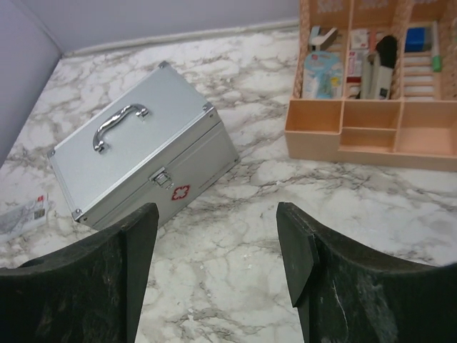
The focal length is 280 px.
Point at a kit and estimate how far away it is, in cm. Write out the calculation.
Location: (143, 153)
Edges: (71, 215), (212, 104)
Apparent size = √((212 - 71)² + (215 - 104)²) = 179 px
True size ≈ 25.0 cm
Depth = focal length · true size / apparent size = 280 · 25.0 / 179 = 39.1 cm
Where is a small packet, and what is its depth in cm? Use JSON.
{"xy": [21, 213], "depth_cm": 63.2}
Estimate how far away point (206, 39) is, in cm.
72.2
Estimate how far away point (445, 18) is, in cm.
51.3
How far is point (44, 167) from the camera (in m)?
0.68
